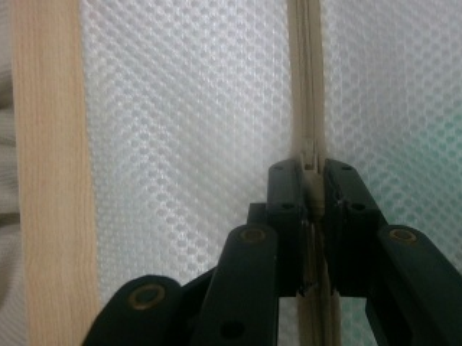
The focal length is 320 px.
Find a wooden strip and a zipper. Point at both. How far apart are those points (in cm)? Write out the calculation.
Wooden strip: pixel (45, 179), depth ≈ 14.1 cm
Zipper: pixel (305, 71), depth ≈ 10.0 cm
Offset in the image plane ≈ 12.0 cm
Depth offset = 14.1 - 10.0 = 4.1 cm
Straight-line distance = √(offset in the image plane² + depth offset²) = √(12.0² + 4.1²) = 12.7 cm
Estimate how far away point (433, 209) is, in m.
0.10
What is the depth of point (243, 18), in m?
0.12
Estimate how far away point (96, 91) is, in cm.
13.0
